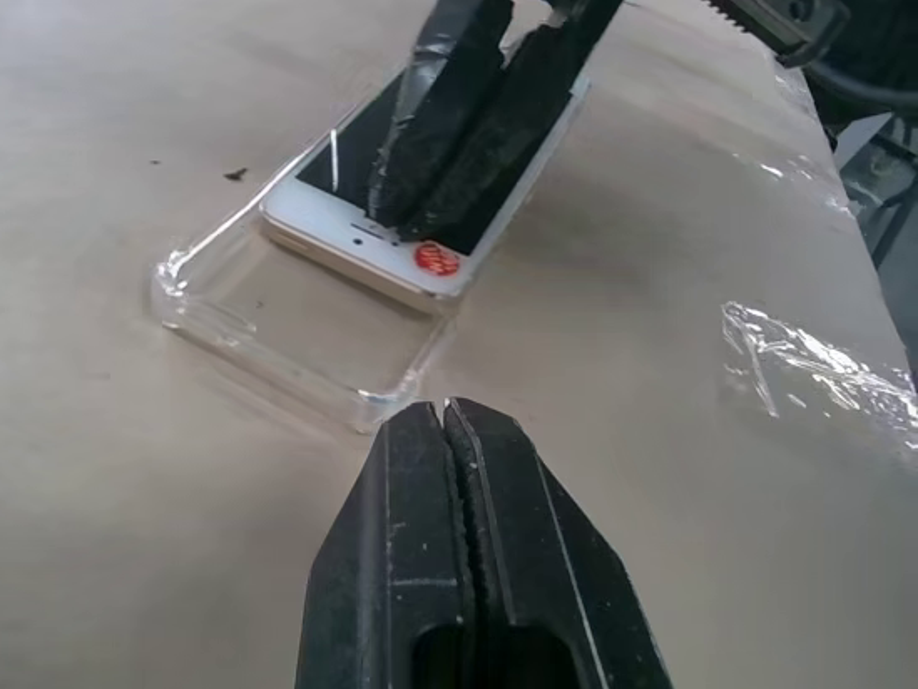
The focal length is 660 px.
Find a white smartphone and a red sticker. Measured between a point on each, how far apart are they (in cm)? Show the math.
White smartphone: at (313, 208), depth ≈ 16.1 cm
Red sticker: at (437, 258), depth ≈ 15.8 cm
Gap in the image plane ≈ 3.3 cm
Depth gap = 16.1 - 15.8 = 0.3 cm
Total distance = √(gap in the image plane² + depth gap²) = √(3.3² + 0.3²) = 3.3 cm
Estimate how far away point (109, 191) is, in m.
0.156
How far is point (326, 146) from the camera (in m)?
0.175
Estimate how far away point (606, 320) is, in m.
0.185
